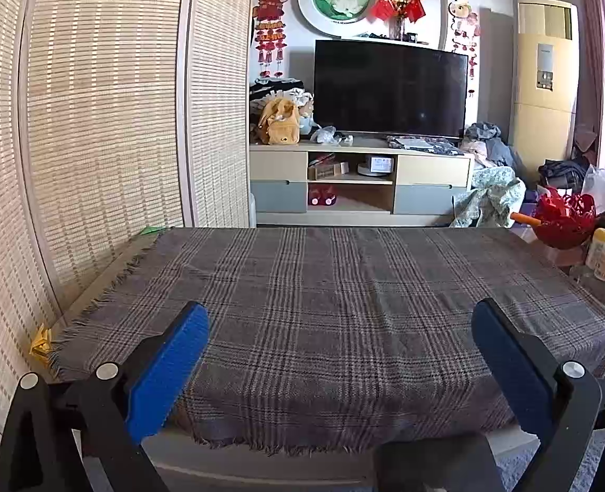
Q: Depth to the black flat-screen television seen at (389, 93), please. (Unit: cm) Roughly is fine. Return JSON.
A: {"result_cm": 190}
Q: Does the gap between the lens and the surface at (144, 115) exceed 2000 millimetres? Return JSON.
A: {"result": false}
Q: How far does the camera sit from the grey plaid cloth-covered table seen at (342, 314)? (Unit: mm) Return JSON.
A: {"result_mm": 511}
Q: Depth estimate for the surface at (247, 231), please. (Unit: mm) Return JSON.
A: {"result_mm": 822}
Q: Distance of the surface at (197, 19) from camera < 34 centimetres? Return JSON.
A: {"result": false}
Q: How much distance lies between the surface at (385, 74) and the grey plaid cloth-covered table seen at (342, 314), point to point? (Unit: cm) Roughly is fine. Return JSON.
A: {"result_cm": 188}
